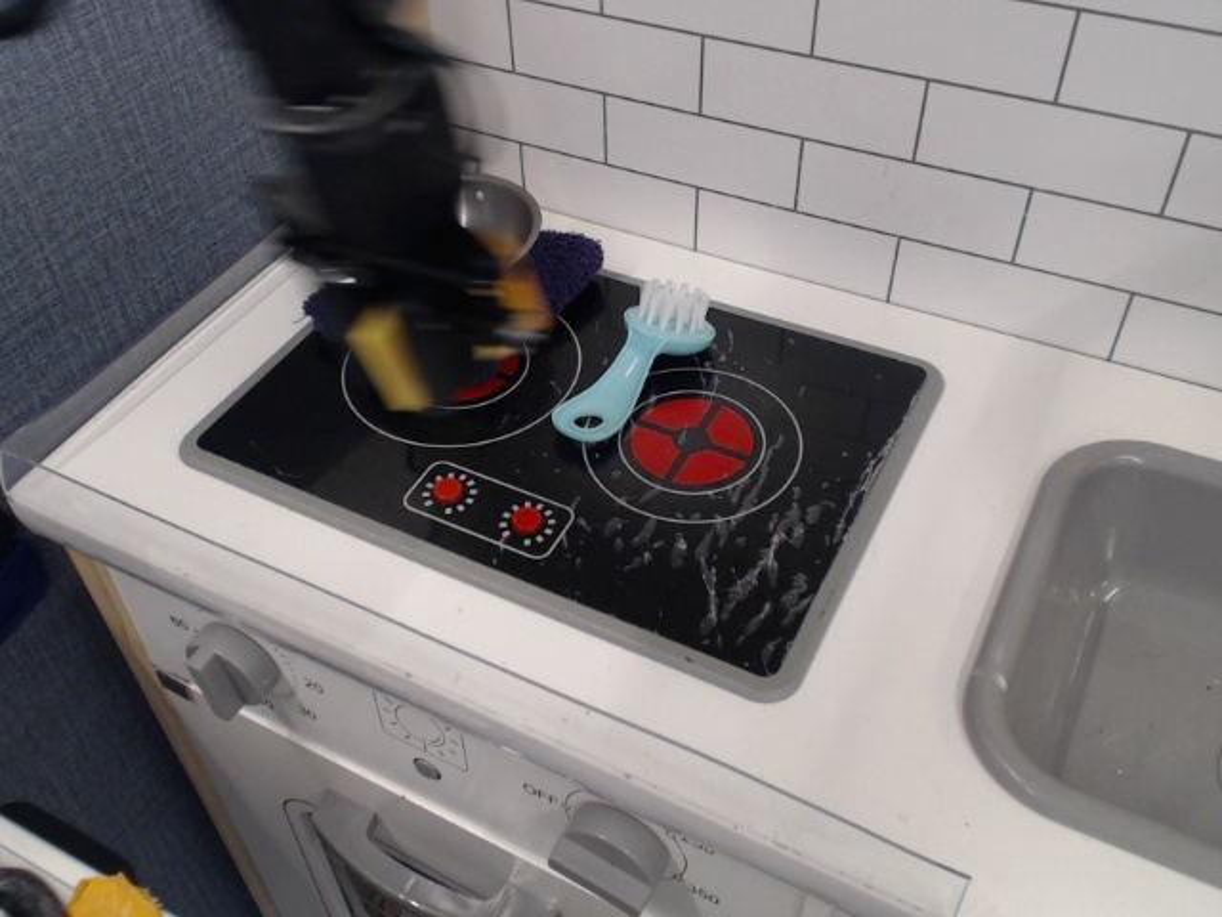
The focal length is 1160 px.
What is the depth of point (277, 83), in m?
0.315
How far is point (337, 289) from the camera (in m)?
0.375
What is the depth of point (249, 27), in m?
0.304
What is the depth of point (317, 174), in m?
0.341
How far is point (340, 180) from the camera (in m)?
0.336
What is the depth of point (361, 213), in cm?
34.1
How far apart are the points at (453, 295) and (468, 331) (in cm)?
1.6
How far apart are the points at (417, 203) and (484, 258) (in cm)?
3.0
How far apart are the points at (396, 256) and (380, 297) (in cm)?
5.2
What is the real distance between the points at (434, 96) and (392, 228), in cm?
4.0
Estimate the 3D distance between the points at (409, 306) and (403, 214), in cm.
2.8
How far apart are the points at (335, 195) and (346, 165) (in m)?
0.017
